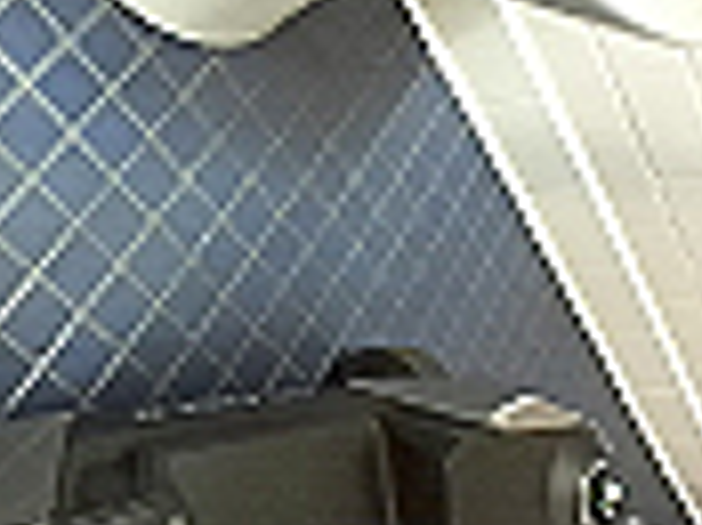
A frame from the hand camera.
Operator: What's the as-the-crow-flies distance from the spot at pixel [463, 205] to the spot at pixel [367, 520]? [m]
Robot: 0.55 metres
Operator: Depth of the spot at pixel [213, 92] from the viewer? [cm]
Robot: 67 centimetres
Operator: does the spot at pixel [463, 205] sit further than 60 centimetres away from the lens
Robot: yep
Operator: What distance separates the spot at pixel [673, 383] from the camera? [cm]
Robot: 122 centimetres
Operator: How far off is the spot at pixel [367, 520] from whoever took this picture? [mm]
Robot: 474 millimetres
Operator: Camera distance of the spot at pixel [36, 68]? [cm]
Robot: 54 centimetres
